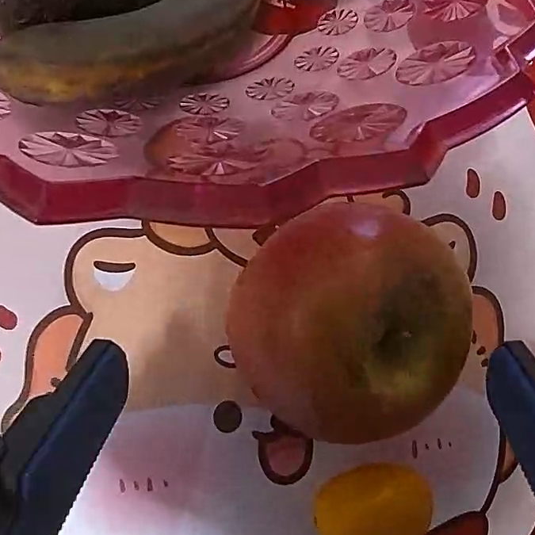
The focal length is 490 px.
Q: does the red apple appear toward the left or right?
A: right
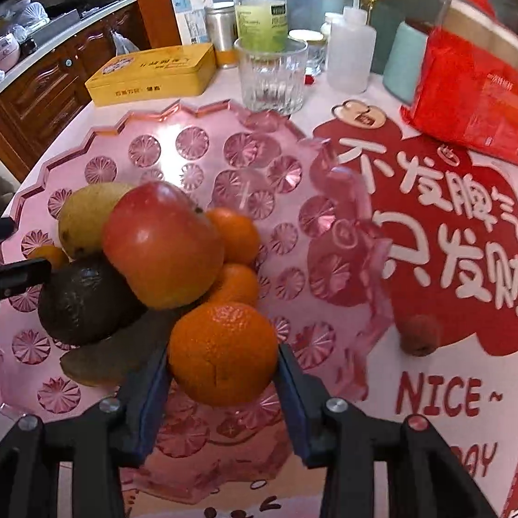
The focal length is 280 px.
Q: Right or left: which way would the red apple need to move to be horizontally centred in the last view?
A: right
